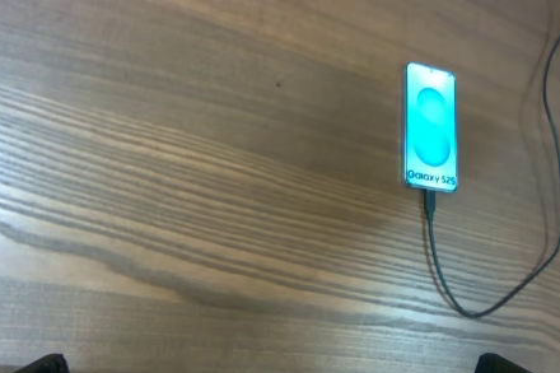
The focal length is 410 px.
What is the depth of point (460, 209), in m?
0.472
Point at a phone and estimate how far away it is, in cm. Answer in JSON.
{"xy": [430, 83], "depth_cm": 47.1}
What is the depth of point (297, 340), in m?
0.387
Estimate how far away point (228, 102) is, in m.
0.394
